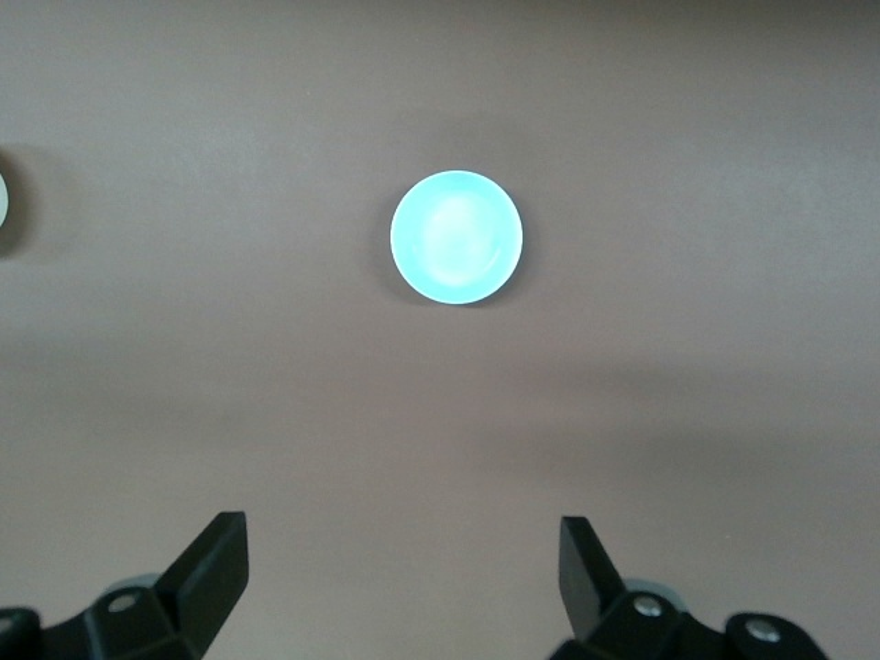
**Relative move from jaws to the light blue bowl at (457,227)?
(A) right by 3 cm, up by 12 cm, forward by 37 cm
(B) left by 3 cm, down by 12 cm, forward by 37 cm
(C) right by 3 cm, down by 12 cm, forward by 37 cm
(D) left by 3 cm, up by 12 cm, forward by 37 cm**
(A)

